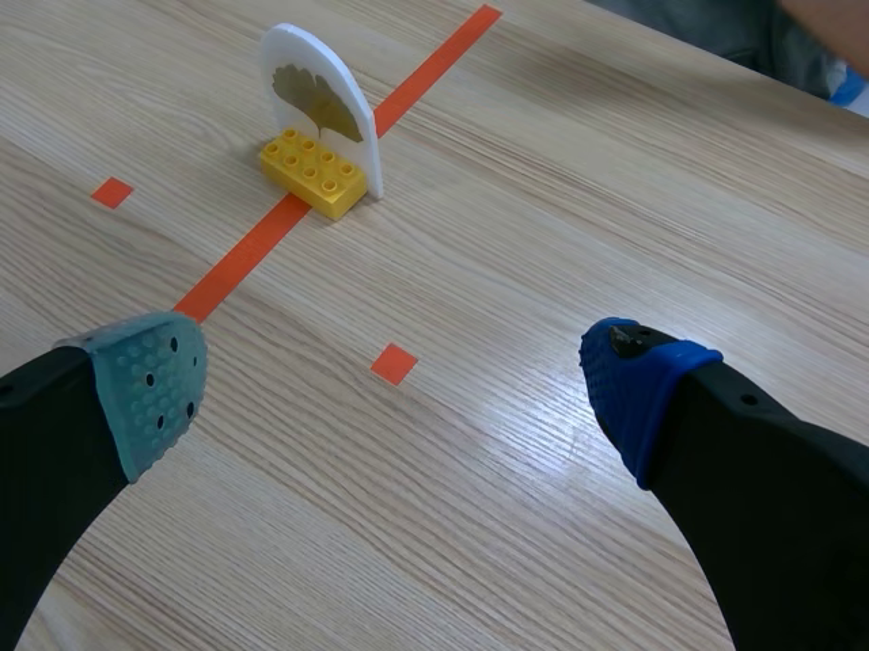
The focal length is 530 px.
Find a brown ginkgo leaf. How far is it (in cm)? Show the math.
Pixel: (322, 103)
Edges: (281, 66), (356, 141)
Span in the image = sqrt((356 - 281)^2 + (141 - 66)^2) = 106 px
Physical span: about 5.8 cm
Distance = focal length * physical span / span in the image = 530 * 5.8 / 106 = 29.0 cm
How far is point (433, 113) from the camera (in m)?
0.399
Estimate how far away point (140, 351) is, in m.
0.093
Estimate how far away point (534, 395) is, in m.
0.301
